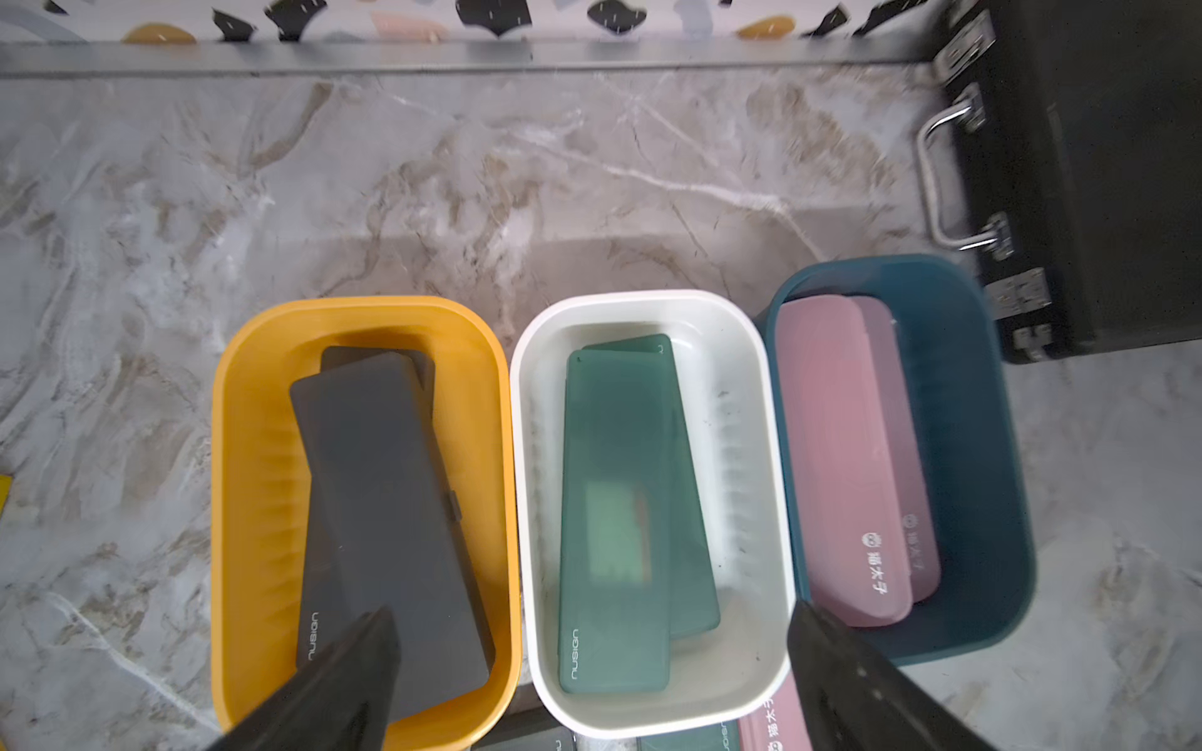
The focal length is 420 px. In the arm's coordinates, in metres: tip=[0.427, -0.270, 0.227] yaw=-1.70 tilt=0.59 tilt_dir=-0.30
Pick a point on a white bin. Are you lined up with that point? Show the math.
White bin: at (523, 455)
Going straight down, the gripper lands at: (564, 511)
Error right in the picture ≈ -0.024 m
Error up in the picture ≈ 0.031 m
Picture right, in the arm's axes = (cos(yaw), sin(yaw)) = (cos(-1.70), sin(-1.70)) = (-0.129, -0.992)
Picture up, in the arm's axes = (-sin(yaw), cos(yaw)) = (0.992, -0.129)
Move = error right × picture right + error up × picture up = -0.024 × (-0.129, -0.992) + 0.031 × (0.992, -0.129) = (0.034, 0.020) m
Goal = tip + move = (0.427, -0.270) + (0.034, 0.020) = (0.461, -0.250) m
Distance to move = √(0.034² + 0.020²) = 0.039 m
Lined up (within 0.02 m)? 0.039 ≥ 0.02, so no
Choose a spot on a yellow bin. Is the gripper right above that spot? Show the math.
Yellow bin: at (227, 495)
Going straight down, the gripper lands at: (564, 511)
Error right in the picture ≈ -0.191 m
Error up in the picture ≈ 0.011 m
Picture right, in the arm's axes = (cos(yaw), sin(yaw)) = (cos(-1.70), sin(-1.70)) = (-0.129, -0.992)
Picture up, in the arm's axes = (-sin(yaw), cos(yaw)) = (0.992, -0.129)
Move = error right × picture right + error up × picture up = -0.191 × (-0.129, -0.992) + 0.011 × (0.992, -0.129) = (0.036, 0.188) m
Goal = tip + move = (0.427, -0.270) + (0.036, 0.188) = (0.463, -0.082) m
Distance to move = √(0.036² + 0.188²) = 0.191 m
Lined up (within 0.02 m)? 0.191 ≥ 0.02, so no
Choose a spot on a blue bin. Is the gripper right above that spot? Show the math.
Blue bin: at (1015, 487)
Going straight down, the gripper lands at: (564, 511)
Error right in the picture ≈ 0.286 m
Error up in the picture ≈ 0.013 m
Picture right, in the arm's axes = (cos(yaw), sin(yaw)) = (cos(-1.70), sin(-1.70)) = (-0.129, -0.992)
Picture up, in the arm's axes = (-sin(yaw), cos(yaw)) = (0.992, -0.129)
Move = error right × picture right + error up × picture up = 0.286 × (-0.129, -0.992) + 0.013 × (0.992, -0.129) = (-0.024, -0.285) m
Goal = tip + move = (0.427, -0.270) + (-0.024, -0.285) = (0.403, -0.555) m
Distance to move = √((-0.024)² + (-0.285)²) = 0.286 m
Lined up (within 0.02 m)? 0.286 ≥ 0.02, so no
